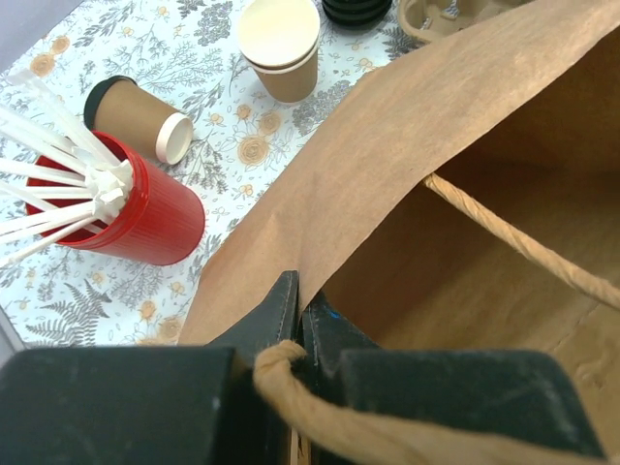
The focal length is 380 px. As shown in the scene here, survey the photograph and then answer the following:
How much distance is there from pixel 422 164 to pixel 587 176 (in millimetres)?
140

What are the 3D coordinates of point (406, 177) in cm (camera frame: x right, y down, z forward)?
(3.1, -1.7, 11.2)

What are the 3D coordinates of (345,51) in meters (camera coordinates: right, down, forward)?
(0.055, -0.236, 0.484)

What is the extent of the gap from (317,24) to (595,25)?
0.33 meters

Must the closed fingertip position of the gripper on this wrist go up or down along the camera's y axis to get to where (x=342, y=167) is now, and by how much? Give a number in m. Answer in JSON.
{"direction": "up", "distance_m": 0.047}

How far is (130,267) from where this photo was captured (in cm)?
47.1

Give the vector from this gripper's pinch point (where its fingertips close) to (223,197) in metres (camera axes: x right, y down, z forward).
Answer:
(-0.096, -0.066, 0.321)

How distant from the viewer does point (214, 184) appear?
18.72 inches

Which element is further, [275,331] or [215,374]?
[275,331]

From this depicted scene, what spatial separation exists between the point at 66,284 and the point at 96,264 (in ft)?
0.15

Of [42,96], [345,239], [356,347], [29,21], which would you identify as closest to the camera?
[356,347]

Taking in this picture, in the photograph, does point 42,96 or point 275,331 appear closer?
point 275,331

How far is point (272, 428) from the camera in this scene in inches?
2.37

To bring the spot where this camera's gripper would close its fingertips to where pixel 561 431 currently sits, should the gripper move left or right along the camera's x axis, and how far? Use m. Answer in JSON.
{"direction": "right", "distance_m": 0.021}

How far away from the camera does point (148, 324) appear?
1.491ft

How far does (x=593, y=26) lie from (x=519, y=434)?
0.380 feet

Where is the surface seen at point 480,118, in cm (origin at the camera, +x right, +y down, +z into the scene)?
(5.0, -3.3, 10.5)

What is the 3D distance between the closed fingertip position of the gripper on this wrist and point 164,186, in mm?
269

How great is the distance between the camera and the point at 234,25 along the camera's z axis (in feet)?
1.69

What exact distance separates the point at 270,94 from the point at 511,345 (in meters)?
0.39

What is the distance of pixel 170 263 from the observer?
45.5 cm

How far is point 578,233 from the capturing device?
0.20 metres

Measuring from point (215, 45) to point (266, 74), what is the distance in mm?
168

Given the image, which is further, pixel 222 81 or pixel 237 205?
pixel 222 81

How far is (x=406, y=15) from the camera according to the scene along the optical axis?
437 mm

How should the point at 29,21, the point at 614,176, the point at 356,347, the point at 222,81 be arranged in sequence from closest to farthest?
1. the point at 356,347
2. the point at 614,176
3. the point at 222,81
4. the point at 29,21

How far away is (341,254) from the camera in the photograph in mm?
113
